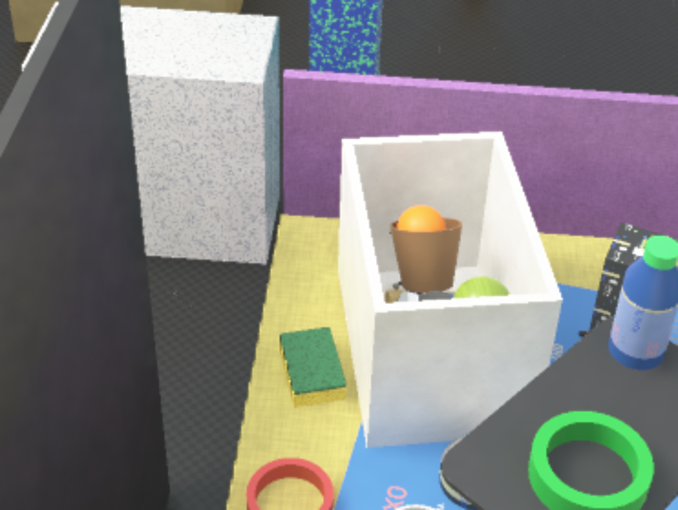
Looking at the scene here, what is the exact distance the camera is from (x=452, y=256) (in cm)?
142.0

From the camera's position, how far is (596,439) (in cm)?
103.3

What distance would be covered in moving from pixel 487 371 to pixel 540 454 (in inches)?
13.34

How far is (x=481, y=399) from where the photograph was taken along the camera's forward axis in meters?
1.36

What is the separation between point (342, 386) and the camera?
1.43 m

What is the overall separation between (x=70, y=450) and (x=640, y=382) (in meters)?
0.70

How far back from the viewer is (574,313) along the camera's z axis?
1.57 meters

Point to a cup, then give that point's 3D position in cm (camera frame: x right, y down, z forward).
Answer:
[426, 256], at (10.3, 0.2, 140.6)

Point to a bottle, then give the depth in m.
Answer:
(647,306), 1.046 m

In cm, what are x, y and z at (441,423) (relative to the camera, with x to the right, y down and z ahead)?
(11.8, 19.2, 138.2)

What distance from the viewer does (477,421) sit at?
4.552 ft

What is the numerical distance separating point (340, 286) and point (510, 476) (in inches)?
24.29

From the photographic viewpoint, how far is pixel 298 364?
4.762ft

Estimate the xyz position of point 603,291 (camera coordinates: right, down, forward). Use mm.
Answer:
(306, 42, 1382)

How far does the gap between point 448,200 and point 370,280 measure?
0.29 meters

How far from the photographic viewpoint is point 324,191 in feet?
5.97
